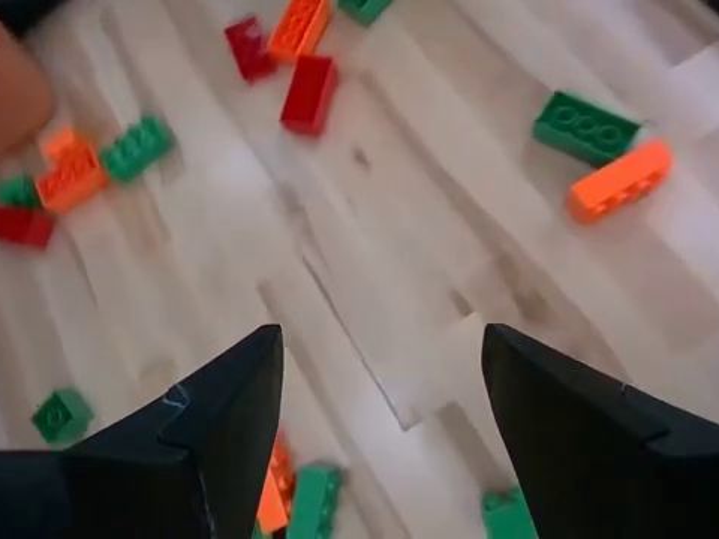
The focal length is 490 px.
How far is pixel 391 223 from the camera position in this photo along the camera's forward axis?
37.9 cm

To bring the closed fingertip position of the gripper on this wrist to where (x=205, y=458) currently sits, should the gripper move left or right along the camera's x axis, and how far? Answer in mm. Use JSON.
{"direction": "left", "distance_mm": 27}

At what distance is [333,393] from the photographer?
14.04 inches

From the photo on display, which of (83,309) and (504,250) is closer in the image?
(504,250)

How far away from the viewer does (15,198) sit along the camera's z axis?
441 millimetres

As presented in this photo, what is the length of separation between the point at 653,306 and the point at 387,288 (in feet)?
0.59

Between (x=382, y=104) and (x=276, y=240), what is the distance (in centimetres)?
14.4

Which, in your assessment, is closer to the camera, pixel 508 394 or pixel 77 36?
pixel 508 394

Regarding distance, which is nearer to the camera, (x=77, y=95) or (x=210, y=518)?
(x=210, y=518)

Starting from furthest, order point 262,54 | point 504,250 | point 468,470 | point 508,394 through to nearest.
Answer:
point 262,54
point 504,250
point 468,470
point 508,394

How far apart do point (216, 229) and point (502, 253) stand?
23.3 cm

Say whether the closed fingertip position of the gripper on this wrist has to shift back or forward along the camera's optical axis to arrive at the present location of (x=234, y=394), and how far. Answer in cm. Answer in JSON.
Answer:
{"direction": "back", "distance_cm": 3.8}

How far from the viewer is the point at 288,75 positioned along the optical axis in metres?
0.43

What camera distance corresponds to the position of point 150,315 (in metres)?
0.41

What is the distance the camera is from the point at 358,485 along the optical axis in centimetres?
33.7

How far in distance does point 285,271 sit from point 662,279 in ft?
0.88

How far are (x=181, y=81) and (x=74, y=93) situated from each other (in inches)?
4.98

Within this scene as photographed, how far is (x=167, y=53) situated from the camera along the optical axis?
47.6cm

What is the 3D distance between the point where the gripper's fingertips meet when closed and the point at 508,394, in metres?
0.03

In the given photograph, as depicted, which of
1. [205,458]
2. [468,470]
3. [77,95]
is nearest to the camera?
[205,458]

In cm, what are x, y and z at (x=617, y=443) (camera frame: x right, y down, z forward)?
(3.4, 2.3, 6.5)

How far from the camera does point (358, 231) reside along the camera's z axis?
1.259 ft

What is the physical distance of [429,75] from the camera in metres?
0.40

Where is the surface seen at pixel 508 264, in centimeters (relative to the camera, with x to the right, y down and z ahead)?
(10.7, -0.4, 35.2)

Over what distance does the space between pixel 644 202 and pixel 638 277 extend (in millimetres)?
54

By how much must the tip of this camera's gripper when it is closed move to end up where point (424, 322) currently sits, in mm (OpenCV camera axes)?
(39, 21, 246)

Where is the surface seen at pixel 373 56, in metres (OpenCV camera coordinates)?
(0.012, -0.185, 0.421)
